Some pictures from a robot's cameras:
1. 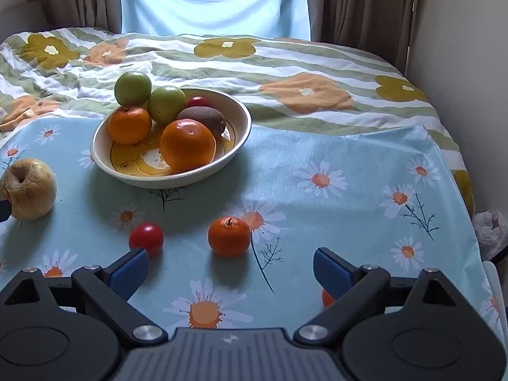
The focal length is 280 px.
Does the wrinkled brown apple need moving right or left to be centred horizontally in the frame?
right
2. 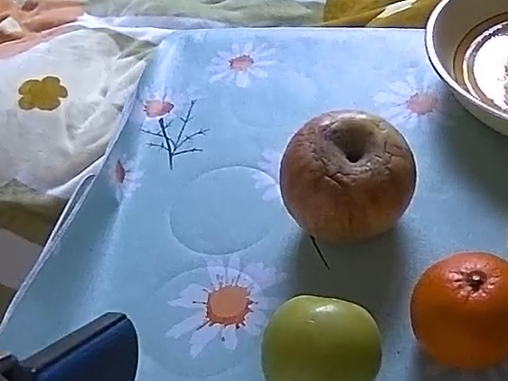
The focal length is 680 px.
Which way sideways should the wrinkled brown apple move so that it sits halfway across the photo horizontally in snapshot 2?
left
